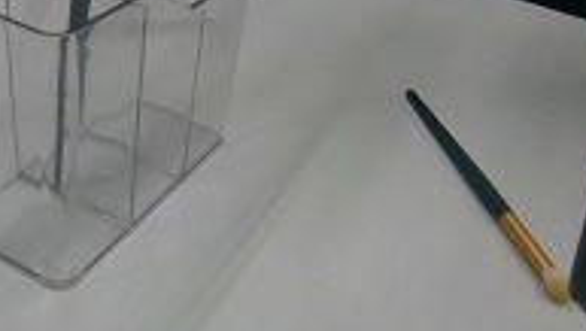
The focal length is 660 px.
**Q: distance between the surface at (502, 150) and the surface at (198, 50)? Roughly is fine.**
Close to 19 centimeters.

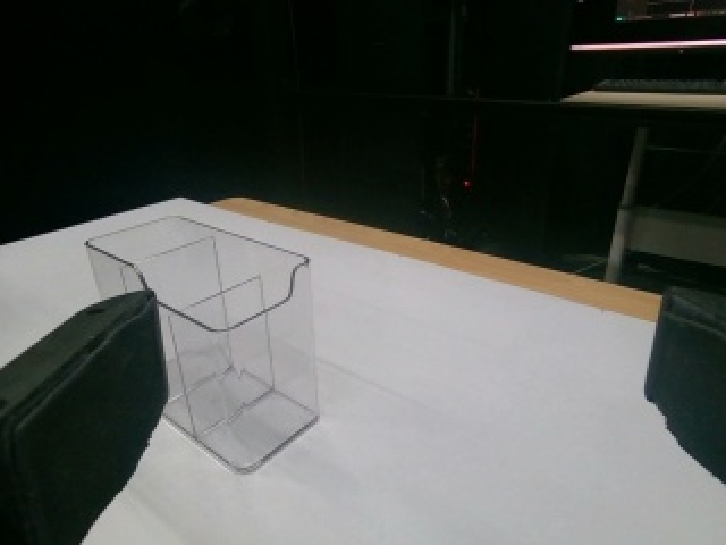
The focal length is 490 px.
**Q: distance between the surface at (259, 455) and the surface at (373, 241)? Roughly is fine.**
Close to 37 centimeters.

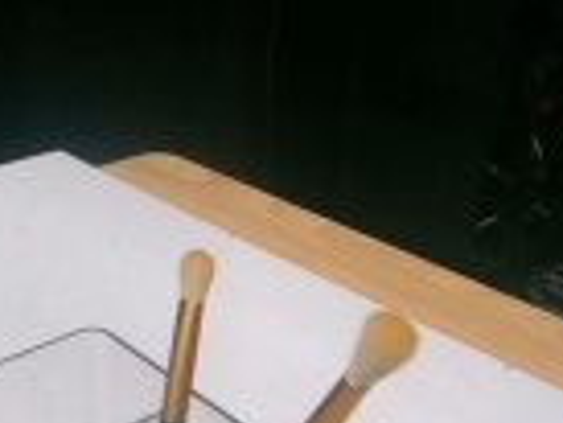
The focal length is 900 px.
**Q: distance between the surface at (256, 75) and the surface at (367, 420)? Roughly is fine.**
Close to 123 centimeters.

